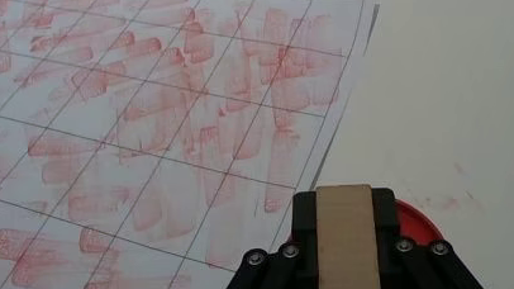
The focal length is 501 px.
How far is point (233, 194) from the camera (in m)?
0.212
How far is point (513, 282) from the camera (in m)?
0.182
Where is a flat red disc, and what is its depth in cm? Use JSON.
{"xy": [414, 220], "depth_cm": 17.3}
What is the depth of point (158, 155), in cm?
22.7
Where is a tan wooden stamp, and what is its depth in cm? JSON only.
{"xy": [343, 260], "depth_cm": 14.5}
